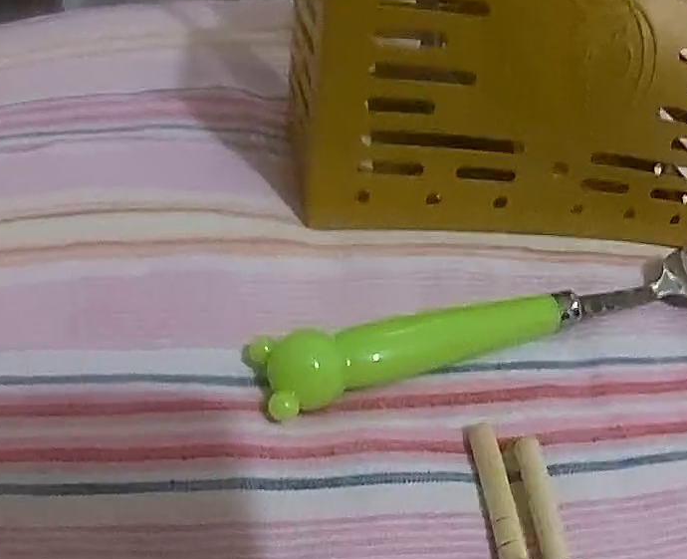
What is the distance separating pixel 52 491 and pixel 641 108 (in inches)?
7.58

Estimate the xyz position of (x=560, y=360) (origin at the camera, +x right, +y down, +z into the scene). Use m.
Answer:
(0.058, 0.020, 0.157)

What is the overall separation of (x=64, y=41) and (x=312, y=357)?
24.5cm

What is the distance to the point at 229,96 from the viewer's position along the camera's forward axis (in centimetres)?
24.1

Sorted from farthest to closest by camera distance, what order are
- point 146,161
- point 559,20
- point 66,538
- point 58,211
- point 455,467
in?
point 146,161
point 58,211
point 559,20
point 455,467
point 66,538

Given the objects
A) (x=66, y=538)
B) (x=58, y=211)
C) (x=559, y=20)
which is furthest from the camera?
(x=58, y=211)

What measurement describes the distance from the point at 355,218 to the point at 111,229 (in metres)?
0.07

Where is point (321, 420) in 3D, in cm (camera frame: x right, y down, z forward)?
(-0.5, 3.2, 13.6)

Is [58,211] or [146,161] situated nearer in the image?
[58,211]

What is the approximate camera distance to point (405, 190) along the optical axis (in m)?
0.18

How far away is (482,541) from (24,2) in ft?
5.10

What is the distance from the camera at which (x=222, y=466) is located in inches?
4.89

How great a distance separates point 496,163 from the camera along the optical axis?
181 millimetres

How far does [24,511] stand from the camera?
0.11m

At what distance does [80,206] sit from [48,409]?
3.02 inches

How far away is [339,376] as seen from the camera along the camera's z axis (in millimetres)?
136

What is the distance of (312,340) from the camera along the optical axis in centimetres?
13.9

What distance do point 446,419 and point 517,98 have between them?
3.66 inches

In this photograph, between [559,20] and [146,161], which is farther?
[146,161]

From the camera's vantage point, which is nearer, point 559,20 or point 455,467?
point 455,467

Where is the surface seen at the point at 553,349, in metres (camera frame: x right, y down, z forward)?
(0.057, 0.017, 0.160)

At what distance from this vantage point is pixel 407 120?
16.8 cm

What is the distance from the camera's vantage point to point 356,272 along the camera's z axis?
17.2cm
